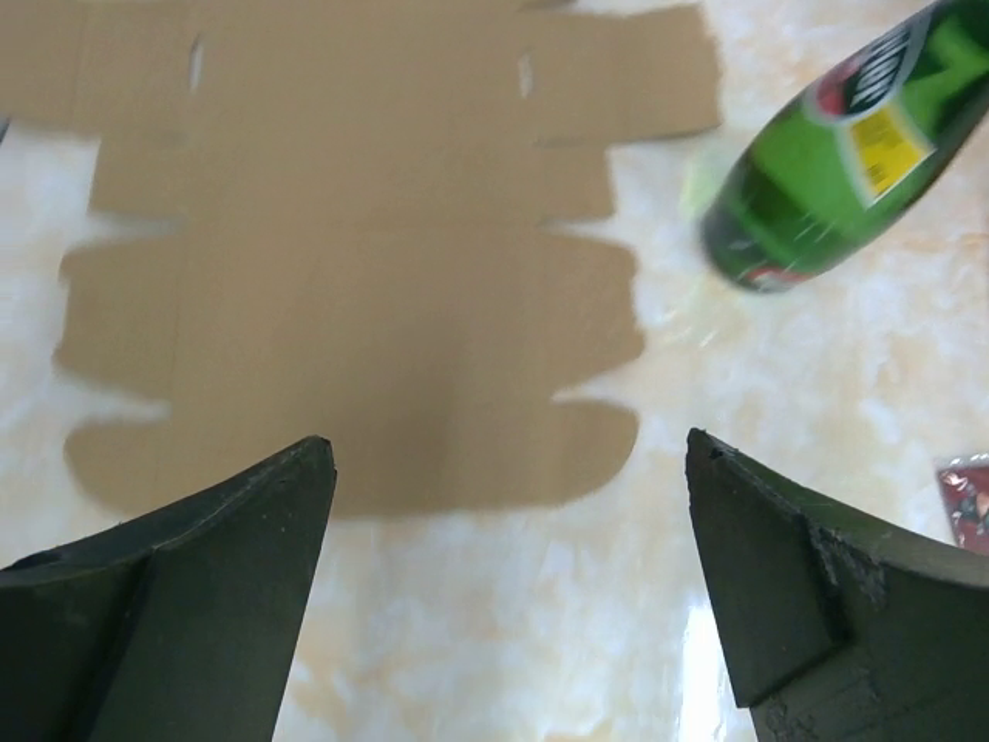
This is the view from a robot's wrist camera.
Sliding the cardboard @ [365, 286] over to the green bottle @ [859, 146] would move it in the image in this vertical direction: up.
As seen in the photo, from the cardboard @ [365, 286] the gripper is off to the right.
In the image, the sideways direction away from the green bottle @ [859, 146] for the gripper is left.
